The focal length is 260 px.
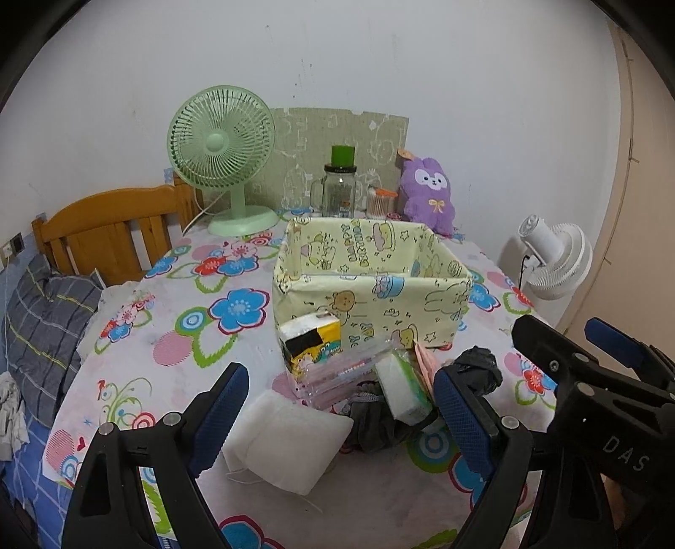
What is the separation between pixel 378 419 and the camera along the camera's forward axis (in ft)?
0.607

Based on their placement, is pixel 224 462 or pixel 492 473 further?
pixel 224 462

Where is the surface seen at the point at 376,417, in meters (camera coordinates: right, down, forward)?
(0.028, 0.096, 0.186)

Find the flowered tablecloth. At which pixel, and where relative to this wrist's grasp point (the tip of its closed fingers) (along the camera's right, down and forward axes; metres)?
[203, 304], offset (-0.193, -0.021, 0.200)

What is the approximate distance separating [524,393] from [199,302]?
1.444 ft

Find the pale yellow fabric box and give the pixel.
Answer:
[371, 270]

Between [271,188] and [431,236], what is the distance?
1.609 feet

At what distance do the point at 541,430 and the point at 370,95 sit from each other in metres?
0.745

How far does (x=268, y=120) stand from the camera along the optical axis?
382mm

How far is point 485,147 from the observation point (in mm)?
598

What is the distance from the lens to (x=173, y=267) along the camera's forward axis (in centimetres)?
40.6

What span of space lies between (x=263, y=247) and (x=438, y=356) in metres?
0.368

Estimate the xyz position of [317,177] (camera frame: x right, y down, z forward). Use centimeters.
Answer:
(-5.9, -31.4, 64.1)

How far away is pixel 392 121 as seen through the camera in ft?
1.845

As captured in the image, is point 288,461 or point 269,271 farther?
point 269,271

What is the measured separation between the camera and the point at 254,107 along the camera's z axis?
1.164ft

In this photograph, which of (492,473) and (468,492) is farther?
(468,492)

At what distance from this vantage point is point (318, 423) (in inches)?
6.99

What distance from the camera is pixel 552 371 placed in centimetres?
7.7
